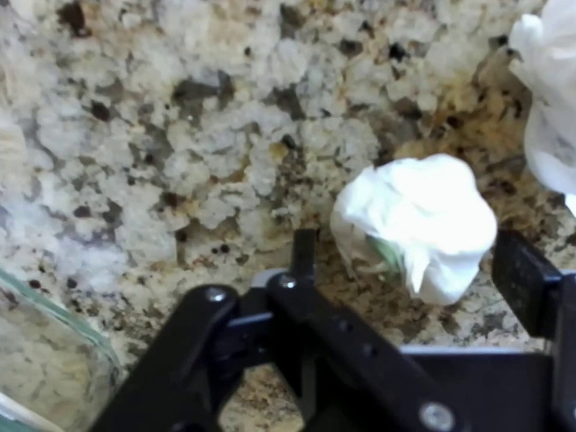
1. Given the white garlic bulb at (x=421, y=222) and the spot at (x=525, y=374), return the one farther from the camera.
The more distant is the white garlic bulb at (x=421, y=222).
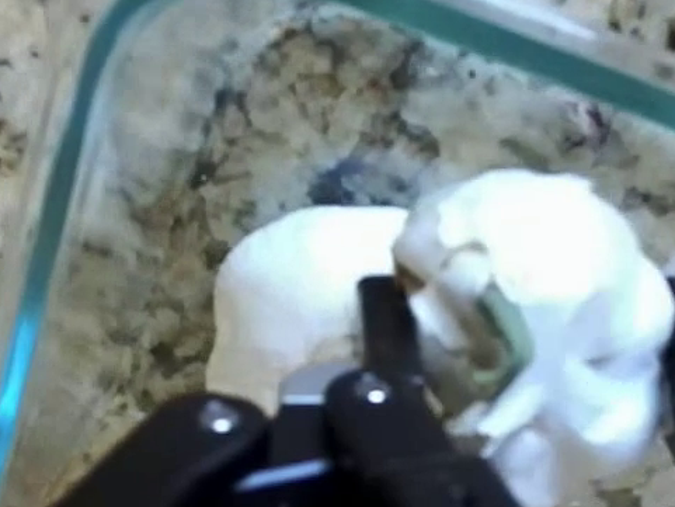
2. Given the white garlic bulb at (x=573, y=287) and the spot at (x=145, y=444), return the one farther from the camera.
The more distant is the white garlic bulb at (x=573, y=287).
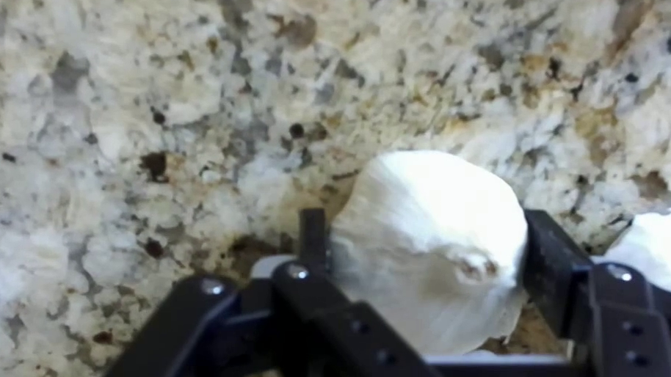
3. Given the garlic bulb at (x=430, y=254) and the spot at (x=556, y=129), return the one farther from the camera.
The more distant is the spot at (x=556, y=129).
